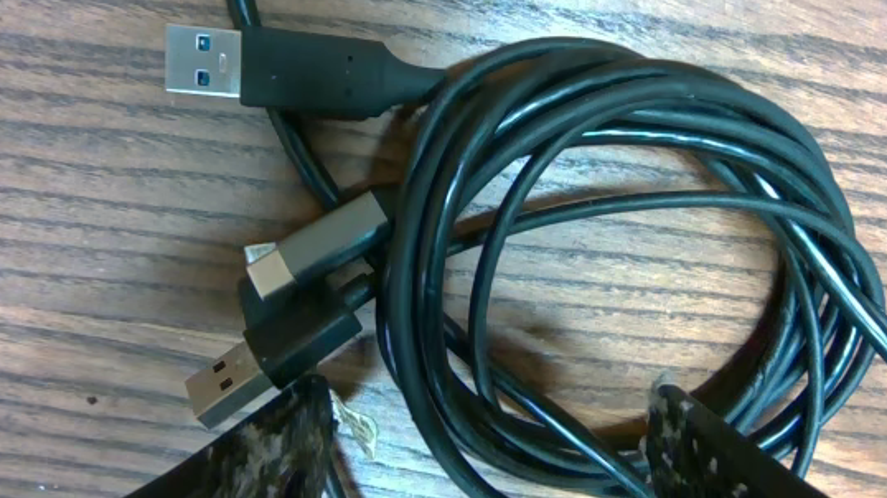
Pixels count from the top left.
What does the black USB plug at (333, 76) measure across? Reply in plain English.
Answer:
The span of the black USB plug at (333, 76) from edge to edge is 1.4 cm.
